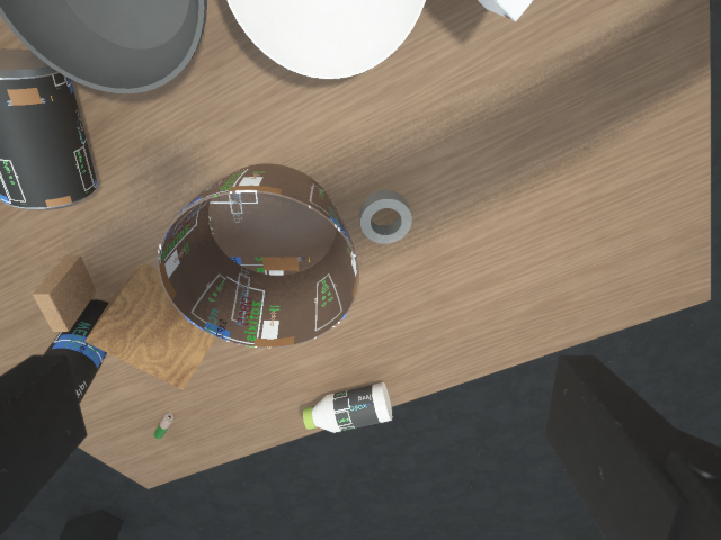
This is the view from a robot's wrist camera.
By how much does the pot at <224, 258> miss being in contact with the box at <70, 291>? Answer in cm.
13.1
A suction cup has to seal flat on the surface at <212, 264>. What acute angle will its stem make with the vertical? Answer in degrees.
76
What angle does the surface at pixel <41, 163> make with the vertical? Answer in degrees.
58
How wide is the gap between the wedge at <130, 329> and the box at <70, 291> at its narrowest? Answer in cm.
2.1
